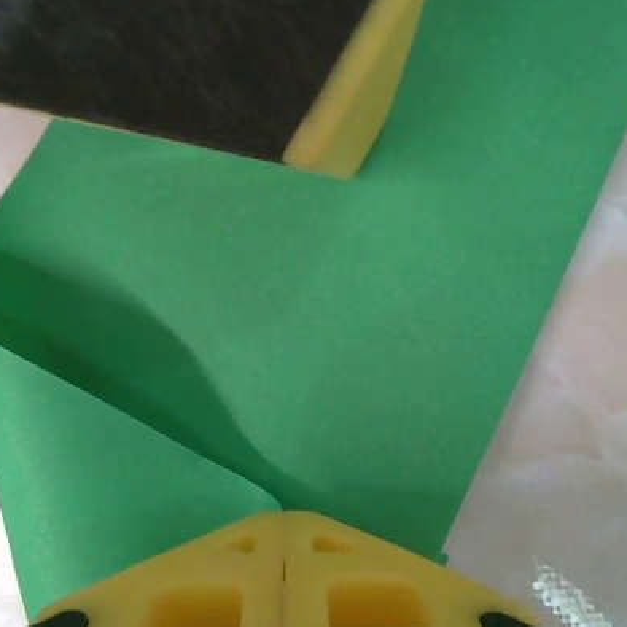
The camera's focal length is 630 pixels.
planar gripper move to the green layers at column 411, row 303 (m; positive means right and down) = [+0.021, -0.027]
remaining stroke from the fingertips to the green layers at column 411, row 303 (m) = 0.027
